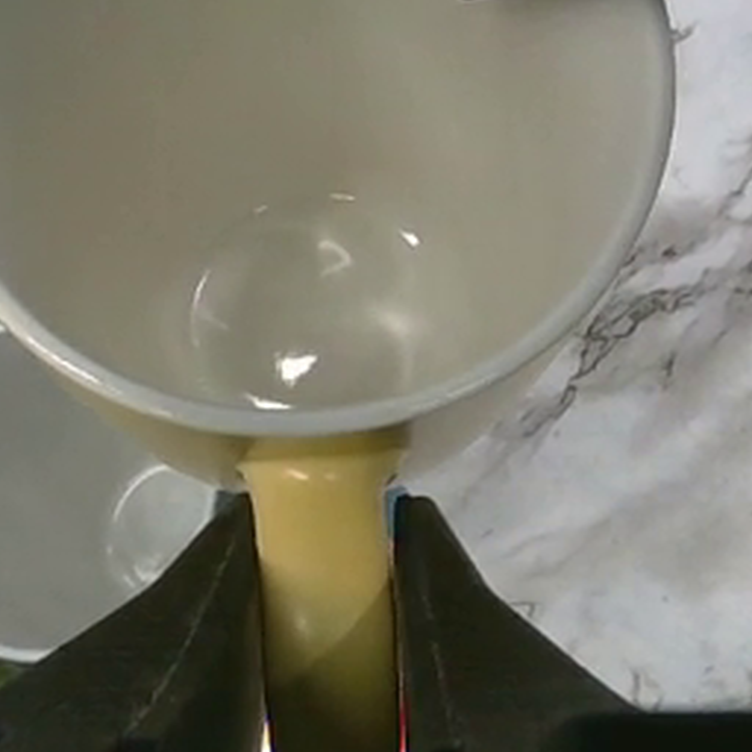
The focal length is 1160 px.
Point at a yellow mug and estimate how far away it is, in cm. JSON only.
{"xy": [295, 198], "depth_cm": 18.4}
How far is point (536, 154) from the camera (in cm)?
15.6
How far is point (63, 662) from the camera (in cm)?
9.1
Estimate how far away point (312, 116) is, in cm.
17.4
